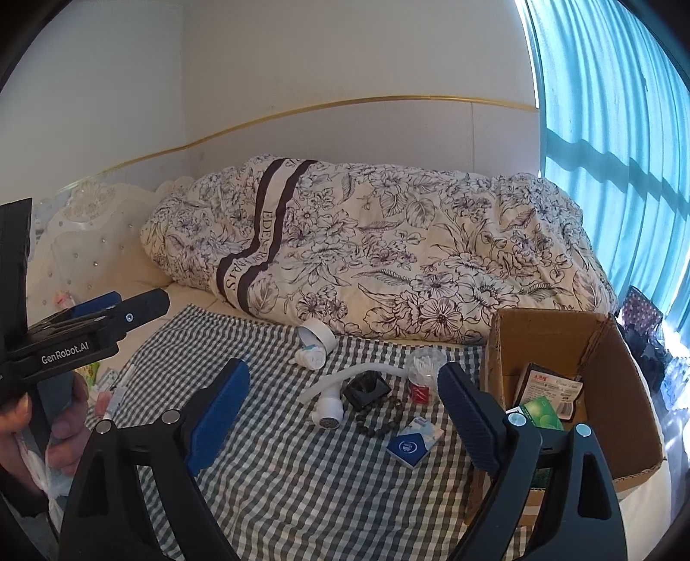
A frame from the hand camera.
### Camera distance of the flowered quilt @ (388,255)? No need to be exact.
63 cm

### What is the distance between the flowered quilt @ (388,255) and point (458,225), measured point to point? No need to be exact.
20 cm

### What's the range from the camera to the open cardboard box @ (561,341)? No need to be exact.
32 cm

### Can you estimate how far point (319,294) is from the checked cloth @ (268,475)? No need to be exact.
39 cm

### Which sits in front relative to the camera, point (342,422) or the checked cloth @ (268,475)?
the checked cloth @ (268,475)

### What is the depth value of the small blue-and-white carton @ (414,441)? No need to be exact.
32 cm

### What distance separates the hose @ (329,410) from the camera? No need to be exact.
38 cm

